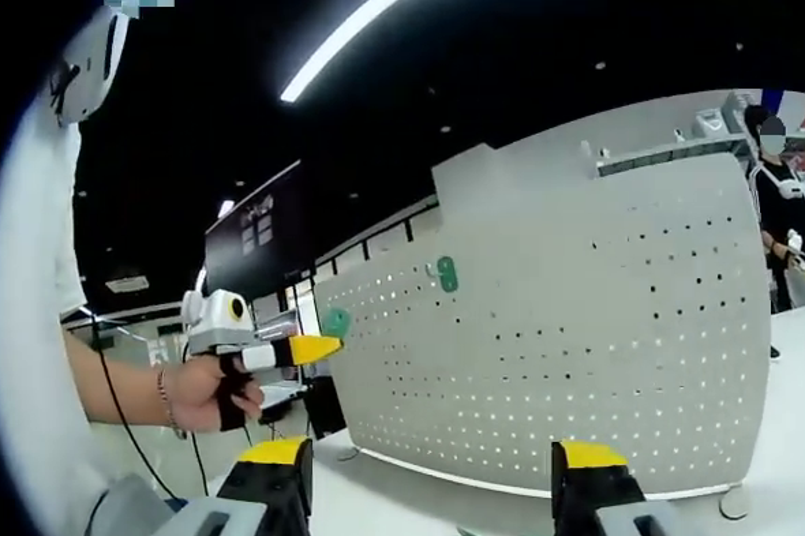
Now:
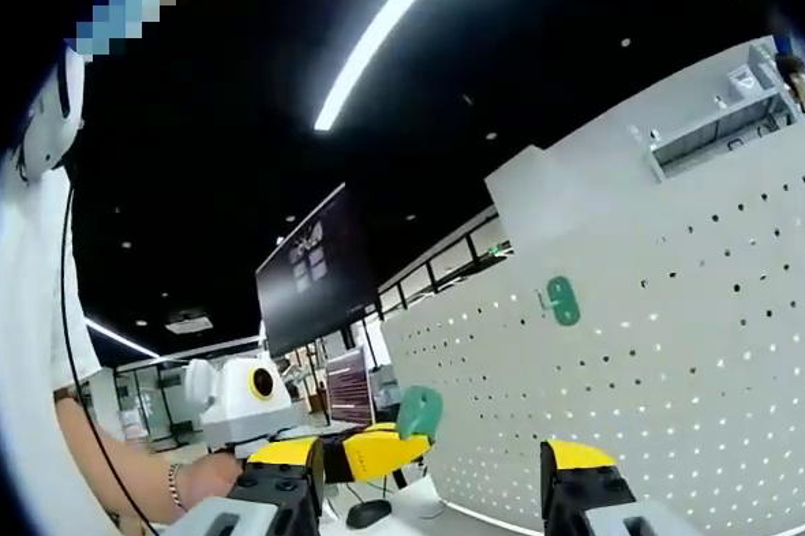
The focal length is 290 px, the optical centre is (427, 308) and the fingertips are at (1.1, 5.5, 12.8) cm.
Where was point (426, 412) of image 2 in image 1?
[340, 324]
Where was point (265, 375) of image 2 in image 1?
[239, 304]
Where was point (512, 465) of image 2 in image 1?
[419, 419]
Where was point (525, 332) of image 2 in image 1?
[421, 296]
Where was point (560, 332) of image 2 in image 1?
[445, 298]
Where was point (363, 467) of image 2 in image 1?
[299, 353]
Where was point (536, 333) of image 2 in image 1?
[428, 297]
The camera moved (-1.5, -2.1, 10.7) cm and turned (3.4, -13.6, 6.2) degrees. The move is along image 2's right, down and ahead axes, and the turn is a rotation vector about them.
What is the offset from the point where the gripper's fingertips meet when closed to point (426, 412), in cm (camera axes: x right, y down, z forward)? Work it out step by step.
Match in image 1: (340, 324)
Lens distortion: small
Corrected for the turn = (340, 324) rotated by (-3.4, 13.6, -6.2) degrees = (414, 346)
Disparity in y = 346 − 412 = -66 px
Pixels from centre = 346 − 308 = 38 px
Depth = (focal length × move down − pixels from centre × move ahead) ÷ disparity = (290 × (-2.1) − 38 × 10.7) ÷ (-66) = (-609 − 406.6) ÷ (-66) = -1015.6 ÷ (-66) = 15.4 cm
Right of the camera ≈ 0.0 cm
Down from the camera ≈ 5.9 cm
From the fingertips = (right, down, depth) − fingertips = (0.0, 5.9, 15.4) − (1.1, 5.5, 12.8) = (-1.1, 0.4, 2.6) cm
Between the fingers? no
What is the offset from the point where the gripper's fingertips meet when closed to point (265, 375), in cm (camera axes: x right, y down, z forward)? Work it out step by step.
Match in image 1: (239, 304)
Lens distortion: too large to triangulate
Depth by eye ≈ 19.8 cm
Right of the camera ≈ -12.8 cm
Down from the camera ≈ 5.3 cm
From the fingertips = (right, down, depth) − fingertips = (-12.8, 5.3, 19.8) − (1.1, 5.5, 12.8) = (-13.9, -0.2, 7.0) cm
Between the fingers? no
